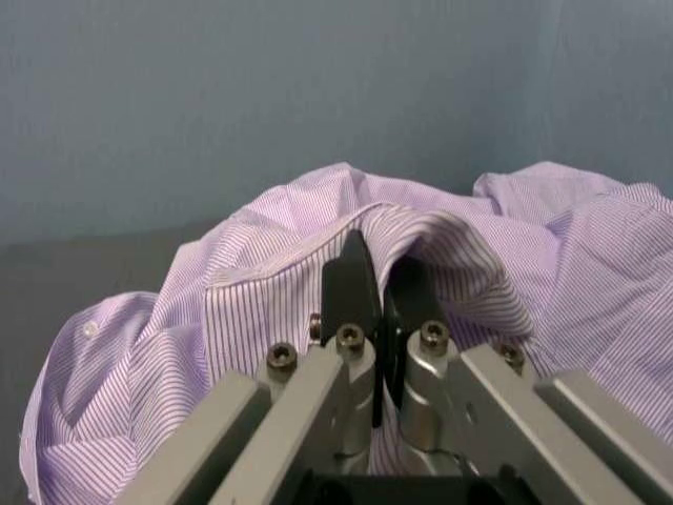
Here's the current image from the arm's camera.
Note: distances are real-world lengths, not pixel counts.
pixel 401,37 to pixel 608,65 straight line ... 13.0 inches
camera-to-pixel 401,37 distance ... 22.0 inches
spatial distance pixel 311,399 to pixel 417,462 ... 1.8 inches
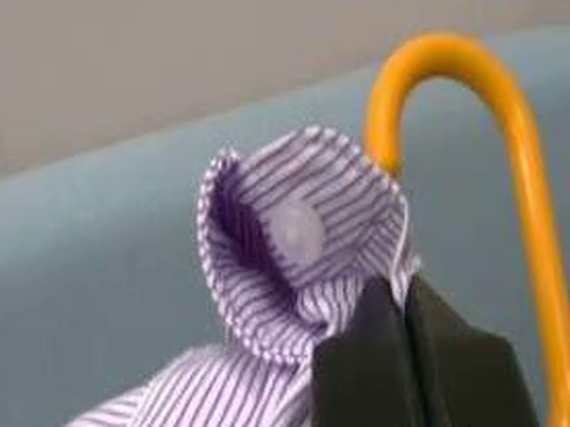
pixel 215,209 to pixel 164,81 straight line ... 18.5 inches
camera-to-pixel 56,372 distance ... 19.3 inches
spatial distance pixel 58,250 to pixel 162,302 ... 3.1 inches
